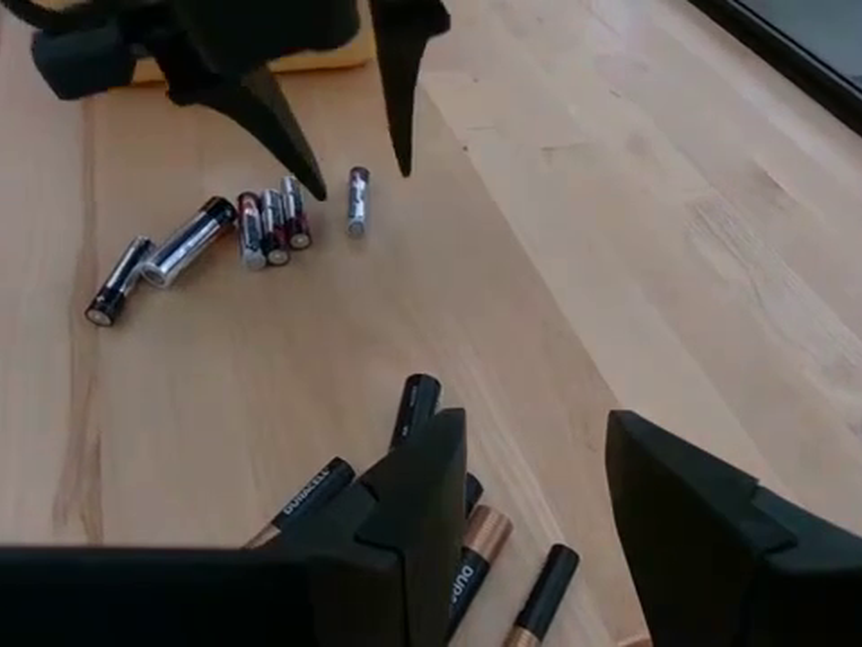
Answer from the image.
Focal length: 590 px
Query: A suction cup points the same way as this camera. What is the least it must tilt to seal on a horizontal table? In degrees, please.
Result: 40°.
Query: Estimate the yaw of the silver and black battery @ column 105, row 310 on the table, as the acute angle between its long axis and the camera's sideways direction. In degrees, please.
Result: 85°.
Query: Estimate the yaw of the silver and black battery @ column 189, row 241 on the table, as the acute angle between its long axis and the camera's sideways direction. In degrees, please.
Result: 65°.
